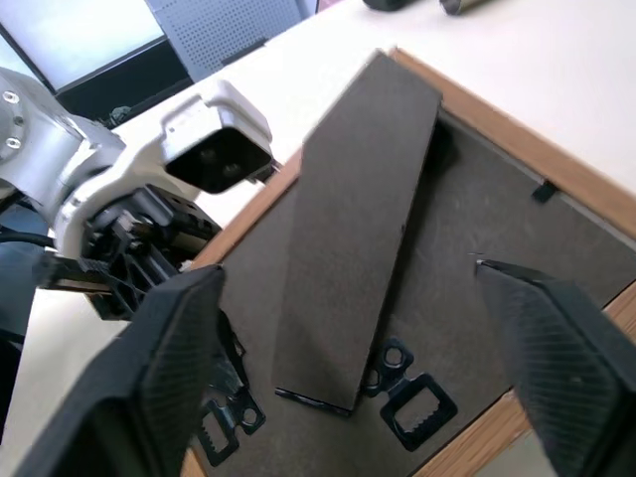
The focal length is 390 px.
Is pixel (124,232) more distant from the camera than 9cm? yes
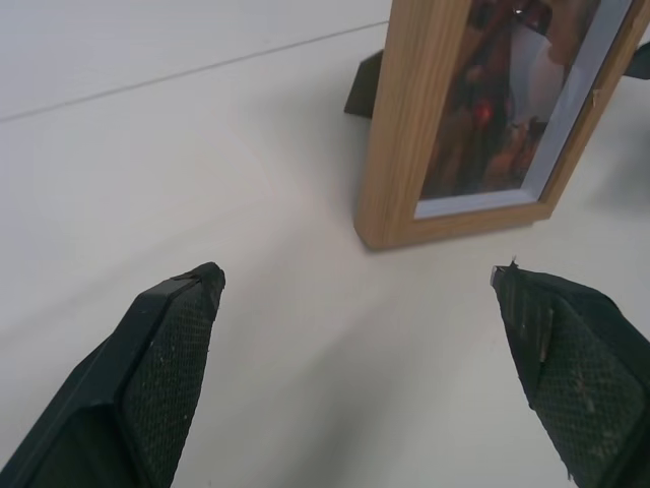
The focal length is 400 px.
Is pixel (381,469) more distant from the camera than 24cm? no
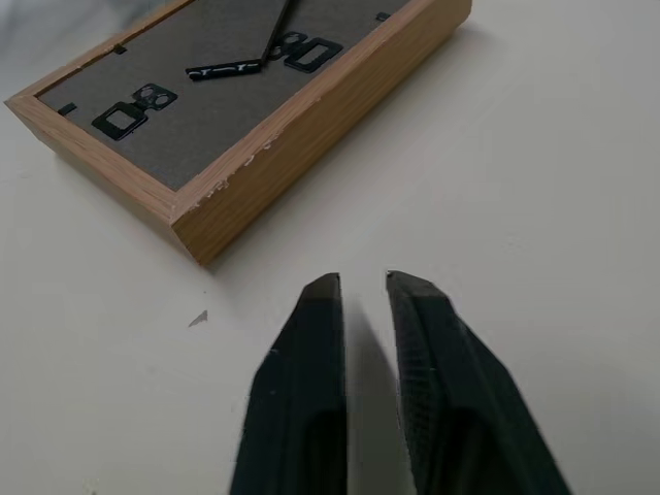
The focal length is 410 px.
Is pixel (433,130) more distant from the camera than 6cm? yes
